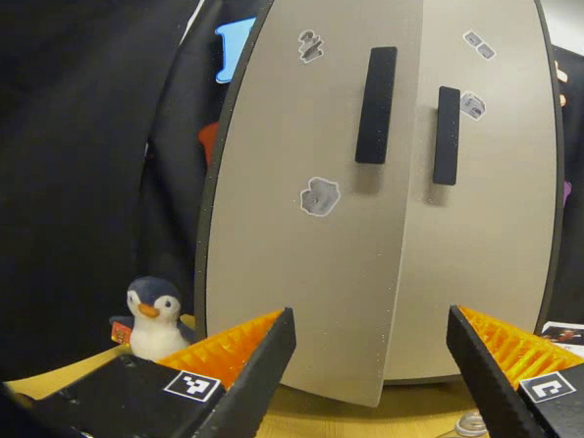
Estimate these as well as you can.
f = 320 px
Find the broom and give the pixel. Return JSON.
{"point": null}
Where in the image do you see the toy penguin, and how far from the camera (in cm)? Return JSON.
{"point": [155, 316], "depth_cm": 64}
